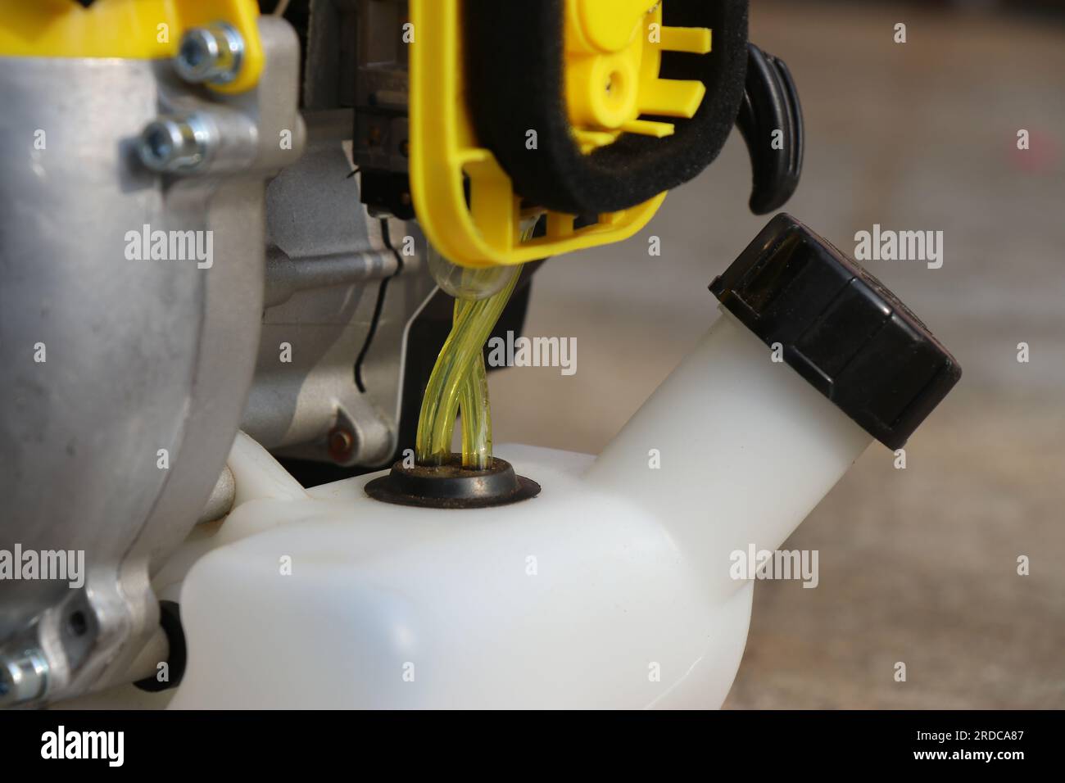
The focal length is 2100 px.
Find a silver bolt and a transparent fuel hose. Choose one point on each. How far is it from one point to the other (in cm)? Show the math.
Silver bolt: pixel (174, 144), depth ≈ 28.2 cm
Transparent fuel hose: pixel (464, 364), depth ≈ 34.3 cm
Difference across the image ≈ 4.7 cm
Depth difference = 34.3 − 28.2 = 6.1 cm
Distance = √(difference across the image² + depth difference²) = √(4.7² + 6.1²) = 7.7 cm
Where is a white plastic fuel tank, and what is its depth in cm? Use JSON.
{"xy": [523, 563], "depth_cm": 32.4}
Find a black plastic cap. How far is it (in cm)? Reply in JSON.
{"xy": [838, 329], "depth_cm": 33.2}
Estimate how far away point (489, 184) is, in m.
0.307
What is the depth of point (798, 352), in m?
0.333
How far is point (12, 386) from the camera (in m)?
0.292
